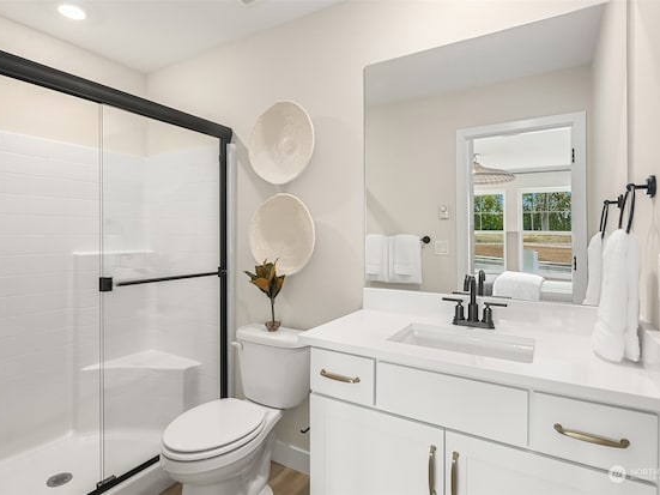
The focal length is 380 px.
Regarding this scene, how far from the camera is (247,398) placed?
197 centimetres

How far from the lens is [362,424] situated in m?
1.31

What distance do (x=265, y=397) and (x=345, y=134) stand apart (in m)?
1.37

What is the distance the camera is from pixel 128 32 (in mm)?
2251

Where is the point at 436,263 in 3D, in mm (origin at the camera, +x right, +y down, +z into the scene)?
(473, 70, 1741)

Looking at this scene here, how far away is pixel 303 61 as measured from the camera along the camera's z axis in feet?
6.85

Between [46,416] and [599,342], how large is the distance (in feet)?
8.56

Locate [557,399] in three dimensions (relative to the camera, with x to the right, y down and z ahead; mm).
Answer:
(584, 392, 1018)

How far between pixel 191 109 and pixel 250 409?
6.40 feet

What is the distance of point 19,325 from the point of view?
6.54 feet

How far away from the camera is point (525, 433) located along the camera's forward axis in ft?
3.45

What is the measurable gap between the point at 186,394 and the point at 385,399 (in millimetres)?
1386

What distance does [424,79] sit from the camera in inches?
69.0

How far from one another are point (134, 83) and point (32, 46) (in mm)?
648

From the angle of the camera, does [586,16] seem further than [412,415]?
Yes

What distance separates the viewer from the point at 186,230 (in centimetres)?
215

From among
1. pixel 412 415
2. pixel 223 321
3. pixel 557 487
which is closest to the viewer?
pixel 557 487

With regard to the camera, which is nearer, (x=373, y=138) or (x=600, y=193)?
(x=600, y=193)

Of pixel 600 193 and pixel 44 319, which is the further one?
pixel 44 319

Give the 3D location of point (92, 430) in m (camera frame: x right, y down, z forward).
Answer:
(-1.22, 0.94, 1.91)

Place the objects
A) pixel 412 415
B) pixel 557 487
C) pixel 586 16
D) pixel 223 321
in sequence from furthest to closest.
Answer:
pixel 223 321
pixel 586 16
pixel 412 415
pixel 557 487

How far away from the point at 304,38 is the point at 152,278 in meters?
1.53

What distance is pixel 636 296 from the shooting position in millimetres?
1087
